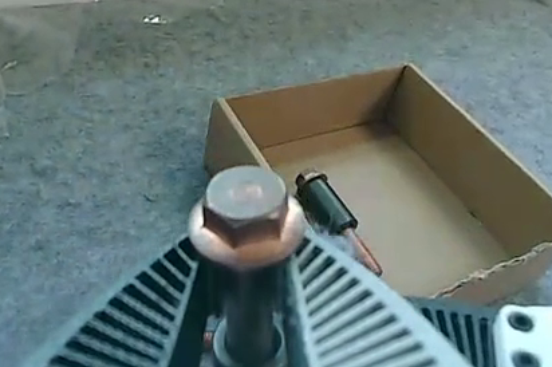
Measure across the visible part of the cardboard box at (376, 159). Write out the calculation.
True size ≈ 18.6 cm
Edge pixels: (267, 91), (547, 267)
Size in the image = √((547 - 267)² + (267 - 91)²) = 331 px
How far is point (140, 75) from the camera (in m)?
0.434
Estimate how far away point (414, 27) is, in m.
0.567
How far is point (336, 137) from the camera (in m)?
0.419
